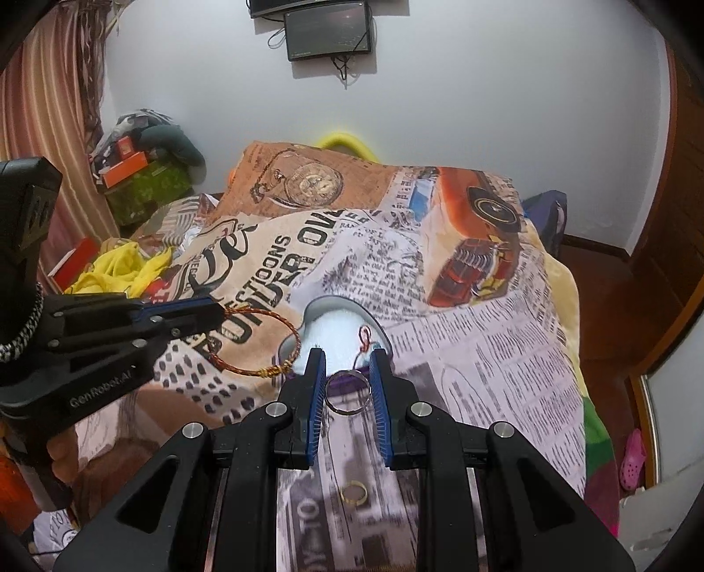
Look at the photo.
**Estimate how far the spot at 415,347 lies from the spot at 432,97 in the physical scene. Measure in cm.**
125.4 centimetres

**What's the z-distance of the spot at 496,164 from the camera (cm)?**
113.0 centimetres

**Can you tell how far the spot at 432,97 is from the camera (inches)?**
38.8 inches

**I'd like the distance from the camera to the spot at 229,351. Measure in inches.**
9.7 inches

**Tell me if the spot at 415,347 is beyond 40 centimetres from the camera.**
No

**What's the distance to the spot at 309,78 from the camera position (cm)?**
102.8 centimetres

